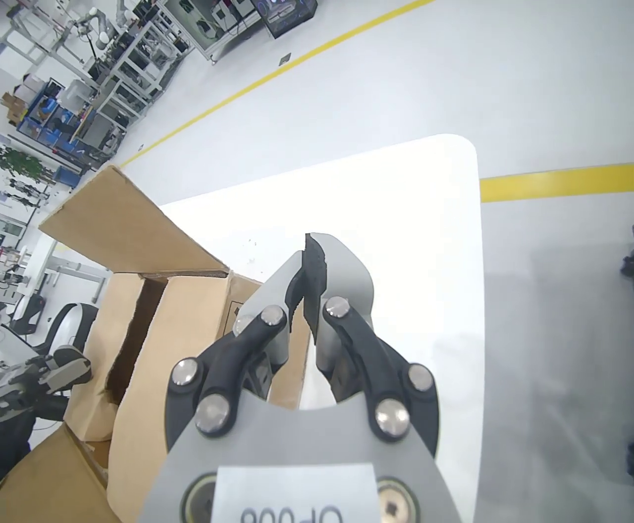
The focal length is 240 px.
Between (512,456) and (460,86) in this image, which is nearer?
(512,456)

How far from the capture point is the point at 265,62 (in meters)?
2.193

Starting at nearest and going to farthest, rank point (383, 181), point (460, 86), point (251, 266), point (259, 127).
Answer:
point (383, 181)
point (251, 266)
point (460, 86)
point (259, 127)

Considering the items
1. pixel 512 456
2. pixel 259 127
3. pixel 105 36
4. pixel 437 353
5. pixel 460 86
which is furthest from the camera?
pixel 105 36

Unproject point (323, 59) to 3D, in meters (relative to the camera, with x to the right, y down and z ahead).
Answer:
(0.131, -1.434, 1.677)

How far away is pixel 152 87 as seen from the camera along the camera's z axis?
3.920 metres

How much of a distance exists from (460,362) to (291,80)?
7.109ft

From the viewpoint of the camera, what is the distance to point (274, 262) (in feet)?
1.384

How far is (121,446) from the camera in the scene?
221mm

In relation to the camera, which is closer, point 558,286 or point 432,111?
point 558,286

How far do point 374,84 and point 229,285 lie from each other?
155.9 cm

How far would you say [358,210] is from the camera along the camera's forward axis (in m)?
0.359

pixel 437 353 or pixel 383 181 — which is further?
pixel 383 181

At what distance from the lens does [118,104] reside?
397.8 cm

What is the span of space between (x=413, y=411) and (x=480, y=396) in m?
0.221

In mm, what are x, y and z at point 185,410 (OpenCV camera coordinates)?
(-32, 41, 61)

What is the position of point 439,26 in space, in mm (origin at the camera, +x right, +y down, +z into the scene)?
(747, -1274, 1203)

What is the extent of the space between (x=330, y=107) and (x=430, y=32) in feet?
2.233

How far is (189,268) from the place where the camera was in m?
0.245

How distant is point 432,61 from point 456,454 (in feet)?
5.250

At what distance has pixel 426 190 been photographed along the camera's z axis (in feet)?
1.018

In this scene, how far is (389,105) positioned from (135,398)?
4.828 feet

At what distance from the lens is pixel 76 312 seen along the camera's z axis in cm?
180.7
